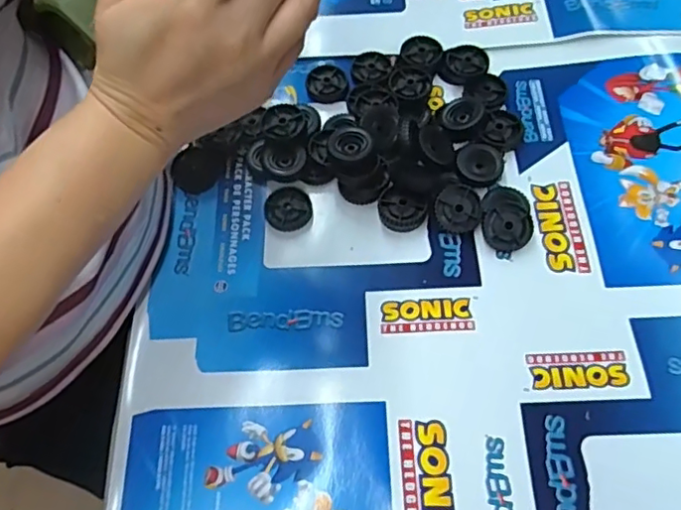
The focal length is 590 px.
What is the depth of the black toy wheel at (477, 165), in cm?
56.1
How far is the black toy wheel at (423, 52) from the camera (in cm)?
63.1
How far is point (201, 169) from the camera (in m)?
0.580
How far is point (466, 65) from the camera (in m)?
0.614
